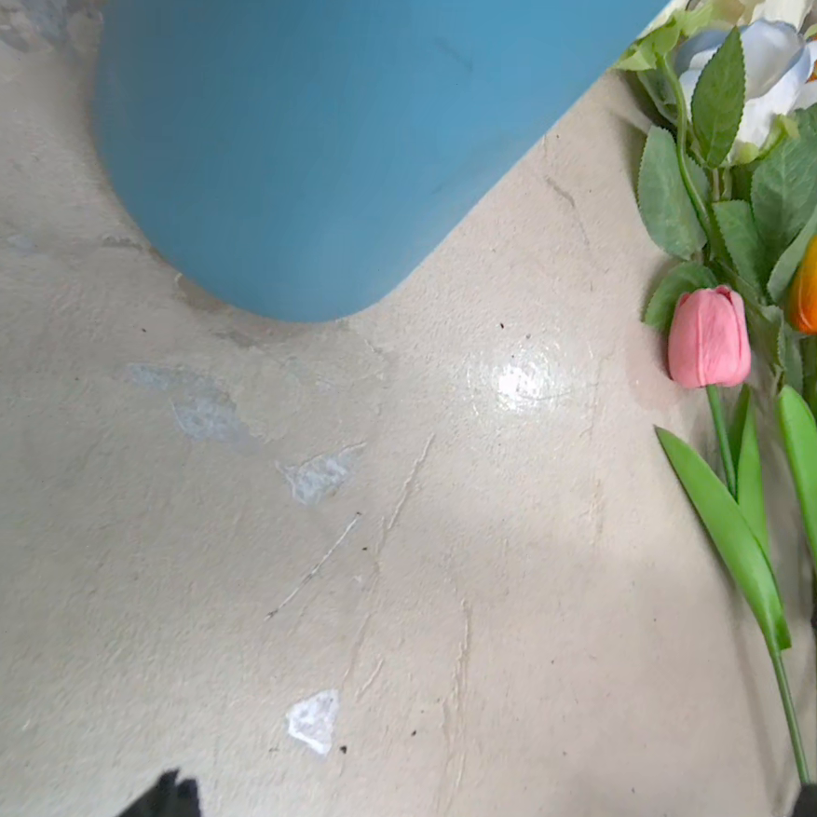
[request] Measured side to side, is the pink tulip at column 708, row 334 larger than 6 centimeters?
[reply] Nope
